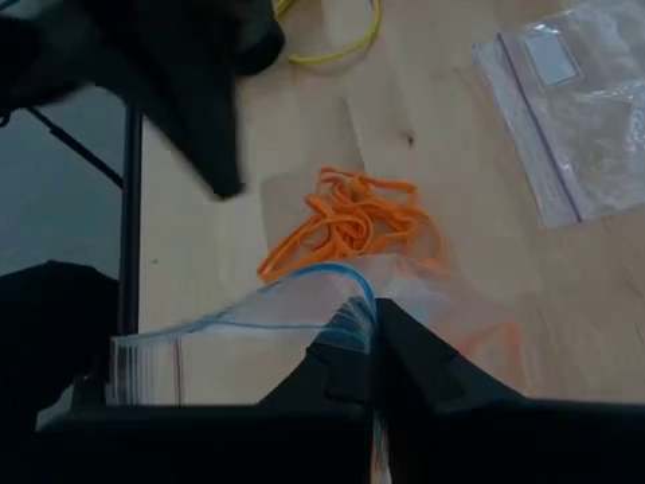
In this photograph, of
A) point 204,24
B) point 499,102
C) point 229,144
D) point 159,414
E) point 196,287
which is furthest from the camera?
point 196,287

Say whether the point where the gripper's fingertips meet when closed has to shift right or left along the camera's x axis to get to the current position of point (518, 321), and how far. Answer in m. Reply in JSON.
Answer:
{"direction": "right", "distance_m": 0.104}

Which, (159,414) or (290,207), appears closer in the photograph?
(159,414)

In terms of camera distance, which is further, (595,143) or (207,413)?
(595,143)

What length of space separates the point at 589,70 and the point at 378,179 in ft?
0.530

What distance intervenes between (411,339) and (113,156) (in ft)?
1.557

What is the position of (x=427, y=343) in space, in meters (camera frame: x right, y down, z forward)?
(0.018, 0.018, 0.075)

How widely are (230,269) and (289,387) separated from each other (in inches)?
11.03

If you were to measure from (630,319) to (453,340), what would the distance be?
0.095m

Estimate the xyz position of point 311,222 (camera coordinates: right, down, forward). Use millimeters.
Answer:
(-9, -14, 322)

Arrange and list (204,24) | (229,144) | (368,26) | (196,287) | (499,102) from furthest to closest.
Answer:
1. (368,26)
2. (196,287)
3. (499,102)
4. (229,144)
5. (204,24)

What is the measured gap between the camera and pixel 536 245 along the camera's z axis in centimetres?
26.5

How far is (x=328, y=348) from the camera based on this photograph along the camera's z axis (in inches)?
2.94

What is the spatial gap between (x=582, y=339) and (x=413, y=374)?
0.219m

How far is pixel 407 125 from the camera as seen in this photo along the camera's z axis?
32.9 cm

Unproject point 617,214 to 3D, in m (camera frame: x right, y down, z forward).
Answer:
(0.175, -0.016, 0.255)

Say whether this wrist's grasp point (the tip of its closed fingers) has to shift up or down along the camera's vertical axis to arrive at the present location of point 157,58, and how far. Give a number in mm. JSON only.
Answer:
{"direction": "up", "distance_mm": 88}

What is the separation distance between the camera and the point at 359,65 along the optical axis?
1.211 ft

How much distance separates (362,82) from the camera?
1.182 feet

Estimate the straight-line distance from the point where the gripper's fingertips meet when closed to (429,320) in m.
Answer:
0.171

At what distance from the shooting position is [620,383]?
0.224 meters

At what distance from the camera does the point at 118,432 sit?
1.33 inches

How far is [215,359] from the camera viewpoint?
12.18 inches

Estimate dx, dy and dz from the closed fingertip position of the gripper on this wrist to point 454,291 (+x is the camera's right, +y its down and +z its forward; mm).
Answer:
(72, 12, 162)

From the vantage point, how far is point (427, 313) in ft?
0.886

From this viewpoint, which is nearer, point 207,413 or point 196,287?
point 207,413

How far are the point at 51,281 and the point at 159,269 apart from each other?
126mm
